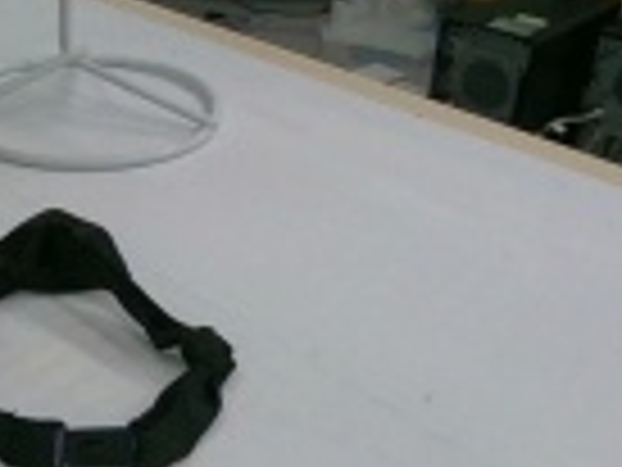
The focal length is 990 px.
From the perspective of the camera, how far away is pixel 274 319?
335 mm

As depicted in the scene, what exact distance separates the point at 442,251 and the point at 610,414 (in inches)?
3.83

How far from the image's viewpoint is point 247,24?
2.831 m

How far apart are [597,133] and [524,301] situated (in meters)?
1.493

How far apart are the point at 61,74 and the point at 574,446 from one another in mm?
333

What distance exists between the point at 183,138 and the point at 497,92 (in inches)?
50.94

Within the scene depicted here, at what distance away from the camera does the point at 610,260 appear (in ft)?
1.299

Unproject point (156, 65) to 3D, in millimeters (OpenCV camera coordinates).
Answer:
(-84, -91, 522)

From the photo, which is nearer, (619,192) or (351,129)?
(619,192)

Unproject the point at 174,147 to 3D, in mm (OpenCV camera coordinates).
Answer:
(-62, -39, 439)

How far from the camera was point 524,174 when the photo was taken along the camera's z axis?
0.457m

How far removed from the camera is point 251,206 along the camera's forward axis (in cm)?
40.5

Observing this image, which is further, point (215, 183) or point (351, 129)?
point (351, 129)

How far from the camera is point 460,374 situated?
12.71 inches

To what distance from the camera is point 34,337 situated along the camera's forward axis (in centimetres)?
31.0

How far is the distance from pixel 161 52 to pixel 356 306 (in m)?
0.268

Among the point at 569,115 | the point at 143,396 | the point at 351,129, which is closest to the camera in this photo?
the point at 143,396

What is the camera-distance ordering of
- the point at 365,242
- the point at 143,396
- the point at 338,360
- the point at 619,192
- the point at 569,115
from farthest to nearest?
the point at 569,115
the point at 619,192
the point at 365,242
the point at 338,360
the point at 143,396

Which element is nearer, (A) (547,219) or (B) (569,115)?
(A) (547,219)

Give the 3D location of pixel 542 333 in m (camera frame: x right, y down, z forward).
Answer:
(0.076, 0.033, 0.347)

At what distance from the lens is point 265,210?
0.404 m

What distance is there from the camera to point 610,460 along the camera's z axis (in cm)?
29.4

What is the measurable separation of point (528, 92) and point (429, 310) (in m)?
1.384
